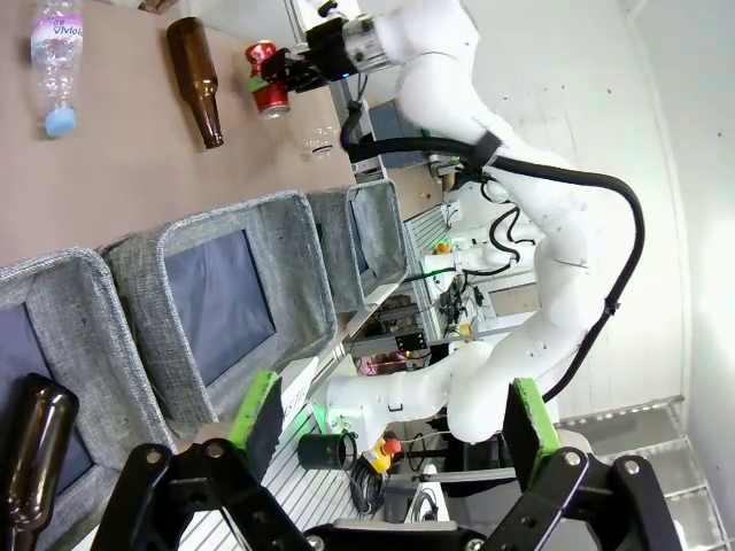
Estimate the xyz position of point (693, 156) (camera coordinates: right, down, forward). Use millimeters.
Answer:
(2967, -1140, 2846)

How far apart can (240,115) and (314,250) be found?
10.28 inches

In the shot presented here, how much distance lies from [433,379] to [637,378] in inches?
167.53

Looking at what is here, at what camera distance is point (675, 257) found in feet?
11.097

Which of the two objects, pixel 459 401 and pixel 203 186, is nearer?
pixel 203 186

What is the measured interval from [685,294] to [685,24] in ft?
8.727

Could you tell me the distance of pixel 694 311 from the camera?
3.361 m

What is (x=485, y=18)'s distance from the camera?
3.227 metres

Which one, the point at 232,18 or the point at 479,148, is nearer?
the point at 479,148

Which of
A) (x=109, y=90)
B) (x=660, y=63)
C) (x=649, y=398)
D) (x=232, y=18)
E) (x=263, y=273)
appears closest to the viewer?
(x=109, y=90)

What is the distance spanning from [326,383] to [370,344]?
160.5 centimetres

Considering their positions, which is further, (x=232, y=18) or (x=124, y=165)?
(x=232, y=18)

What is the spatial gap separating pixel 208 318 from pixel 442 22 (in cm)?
49.4

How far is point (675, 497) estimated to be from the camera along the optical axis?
2.932 metres

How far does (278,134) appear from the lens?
0.708 metres

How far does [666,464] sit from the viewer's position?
333.2cm

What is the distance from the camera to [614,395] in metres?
4.025

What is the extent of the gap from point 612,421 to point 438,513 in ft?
13.312

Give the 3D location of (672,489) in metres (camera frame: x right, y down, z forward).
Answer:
(3.120, 2.128, 3.051)

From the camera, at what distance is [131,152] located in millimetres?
409

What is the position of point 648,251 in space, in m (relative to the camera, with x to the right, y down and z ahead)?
(2.777, -0.294, 3.468)

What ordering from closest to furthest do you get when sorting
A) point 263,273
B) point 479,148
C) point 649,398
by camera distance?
point 479,148 → point 263,273 → point 649,398

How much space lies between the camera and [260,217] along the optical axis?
574mm
